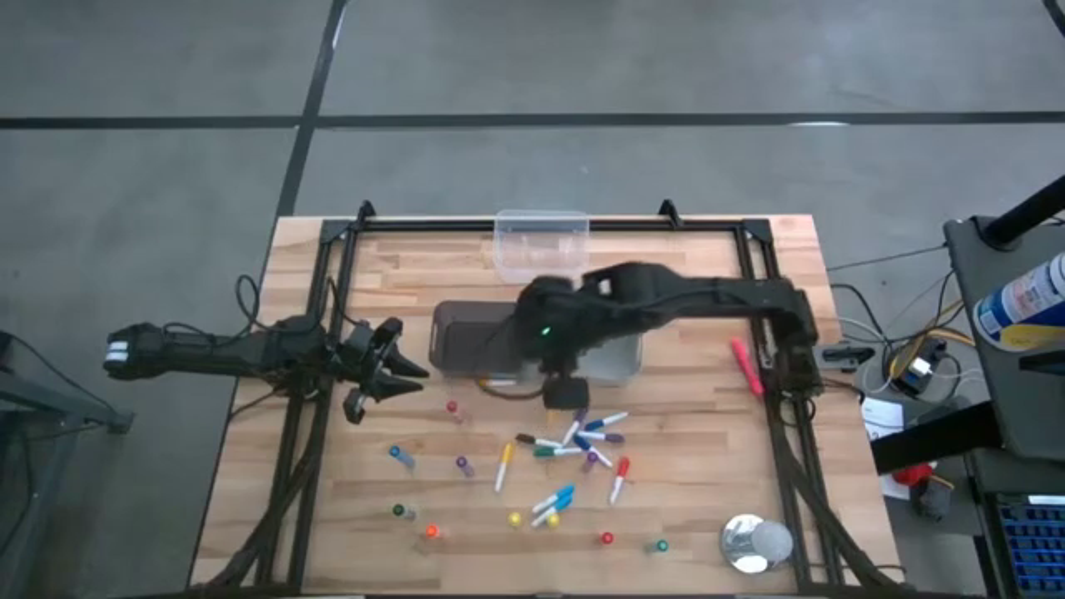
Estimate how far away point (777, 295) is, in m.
0.627
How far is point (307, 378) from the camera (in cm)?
92.3
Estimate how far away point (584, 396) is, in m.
0.711
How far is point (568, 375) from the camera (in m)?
0.716
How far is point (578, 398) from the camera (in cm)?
70.5
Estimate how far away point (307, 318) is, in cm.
79.0
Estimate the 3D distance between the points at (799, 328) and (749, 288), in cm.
9.4
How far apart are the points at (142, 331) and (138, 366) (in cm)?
6.1
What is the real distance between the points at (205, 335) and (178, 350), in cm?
4.1
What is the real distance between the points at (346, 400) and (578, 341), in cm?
37.0
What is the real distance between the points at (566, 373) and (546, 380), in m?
0.031
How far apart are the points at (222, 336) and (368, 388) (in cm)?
25.1
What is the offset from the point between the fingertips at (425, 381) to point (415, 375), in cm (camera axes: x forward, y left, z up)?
1.3, 1.9, 0.9
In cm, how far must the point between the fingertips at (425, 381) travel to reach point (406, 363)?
4.3
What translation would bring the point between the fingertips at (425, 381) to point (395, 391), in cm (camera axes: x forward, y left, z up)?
-0.9, 4.7, -1.5
